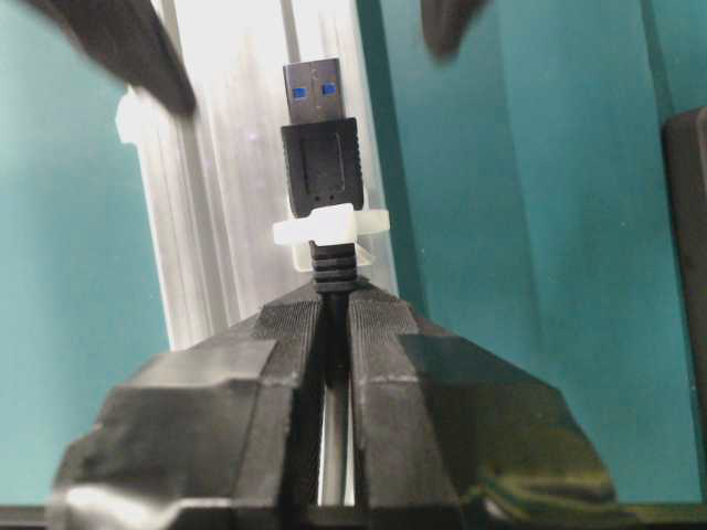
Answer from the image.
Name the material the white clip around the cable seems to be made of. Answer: Plastic.
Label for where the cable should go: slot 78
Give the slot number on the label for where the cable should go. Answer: 78
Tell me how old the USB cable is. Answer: Can't tell from the photo.
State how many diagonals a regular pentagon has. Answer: A regular pentagon has five diagonals.
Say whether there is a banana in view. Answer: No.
depth from camera for the spot located at x=221, y=165
Roughly is fine. Answer: It's about 0.19 m away.
